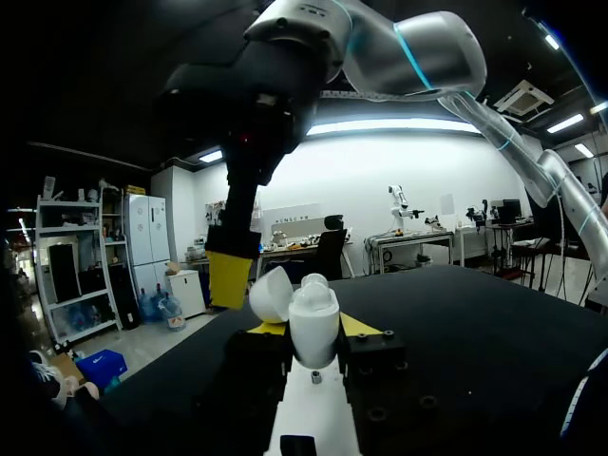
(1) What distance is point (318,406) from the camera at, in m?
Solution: 0.137 m
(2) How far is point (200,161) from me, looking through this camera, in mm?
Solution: 3287 mm
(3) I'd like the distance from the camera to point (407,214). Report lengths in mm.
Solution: 2447 mm
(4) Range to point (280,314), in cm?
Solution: 9.3 cm
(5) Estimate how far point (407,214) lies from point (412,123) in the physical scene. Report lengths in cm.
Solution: 151.4 cm
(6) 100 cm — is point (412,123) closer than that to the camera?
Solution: nope
